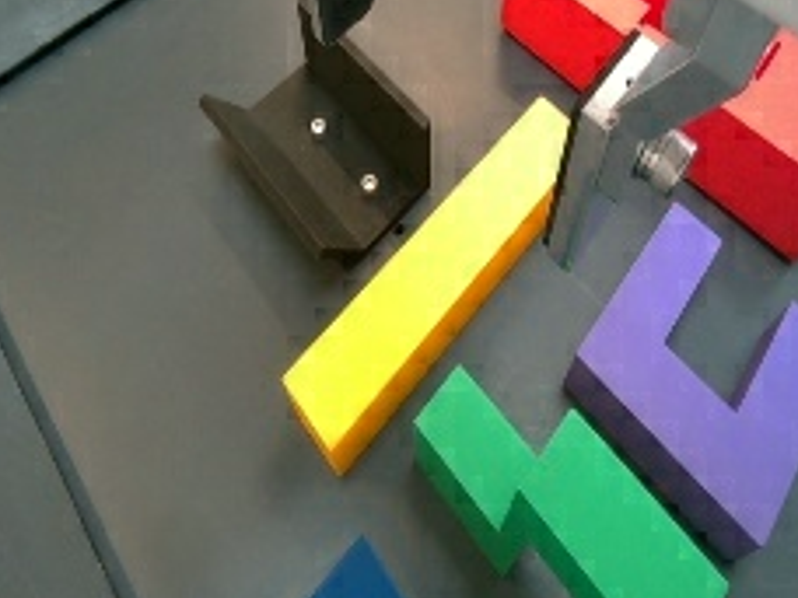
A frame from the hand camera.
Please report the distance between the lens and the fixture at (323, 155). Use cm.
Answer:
35.6
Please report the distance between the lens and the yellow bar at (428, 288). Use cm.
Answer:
28.1
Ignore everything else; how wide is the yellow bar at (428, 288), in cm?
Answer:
4.9
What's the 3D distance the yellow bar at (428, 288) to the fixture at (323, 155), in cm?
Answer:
11.6
